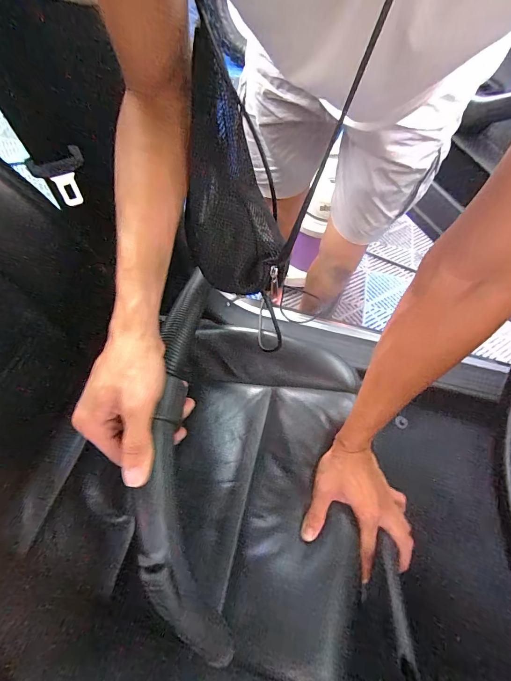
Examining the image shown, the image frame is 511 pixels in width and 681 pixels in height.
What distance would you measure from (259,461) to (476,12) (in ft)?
1.506

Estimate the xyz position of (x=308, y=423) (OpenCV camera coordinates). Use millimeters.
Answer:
(75, 120, 474)

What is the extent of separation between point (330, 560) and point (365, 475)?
10.4 centimetres

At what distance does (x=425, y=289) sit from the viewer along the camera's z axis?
0.283m

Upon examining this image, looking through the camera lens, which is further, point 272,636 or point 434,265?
point 272,636

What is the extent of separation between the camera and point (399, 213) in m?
0.608

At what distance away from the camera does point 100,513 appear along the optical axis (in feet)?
1.563

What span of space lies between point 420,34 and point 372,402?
0.992 ft

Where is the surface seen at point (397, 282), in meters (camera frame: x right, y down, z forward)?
(0.582, -0.239, 1.354)

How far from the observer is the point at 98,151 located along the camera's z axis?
0.453m

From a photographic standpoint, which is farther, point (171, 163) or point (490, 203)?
point (171, 163)

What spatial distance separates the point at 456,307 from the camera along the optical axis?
0.269m

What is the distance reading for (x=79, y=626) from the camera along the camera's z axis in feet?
1.292

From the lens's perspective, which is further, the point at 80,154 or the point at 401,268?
the point at 401,268

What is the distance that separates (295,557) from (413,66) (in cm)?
46.7

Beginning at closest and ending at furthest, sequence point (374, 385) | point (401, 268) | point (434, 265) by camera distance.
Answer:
1. point (434, 265)
2. point (374, 385)
3. point (401, 268)

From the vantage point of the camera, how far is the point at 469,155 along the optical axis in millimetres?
726

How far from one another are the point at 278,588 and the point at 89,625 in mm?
233

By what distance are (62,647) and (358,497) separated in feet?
1.255

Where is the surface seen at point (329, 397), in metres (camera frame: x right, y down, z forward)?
(0.110, 0.085, 0.491)

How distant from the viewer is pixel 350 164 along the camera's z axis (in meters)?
0.581

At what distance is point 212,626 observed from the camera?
359 millimetres

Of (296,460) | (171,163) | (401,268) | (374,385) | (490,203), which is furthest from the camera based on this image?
(401,268)
